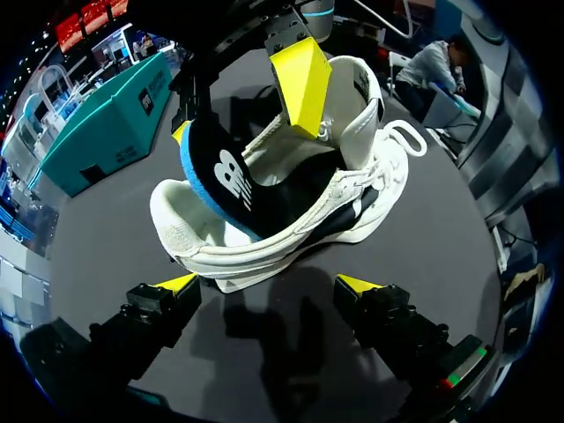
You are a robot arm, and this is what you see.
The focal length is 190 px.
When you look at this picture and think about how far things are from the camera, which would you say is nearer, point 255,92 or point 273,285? point 273,285
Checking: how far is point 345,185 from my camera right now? 10.8cm
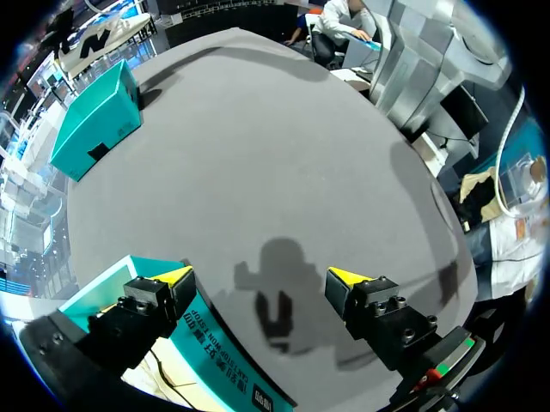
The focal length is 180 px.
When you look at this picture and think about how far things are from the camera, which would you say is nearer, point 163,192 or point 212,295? point 212,295
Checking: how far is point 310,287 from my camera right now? 27.0cm
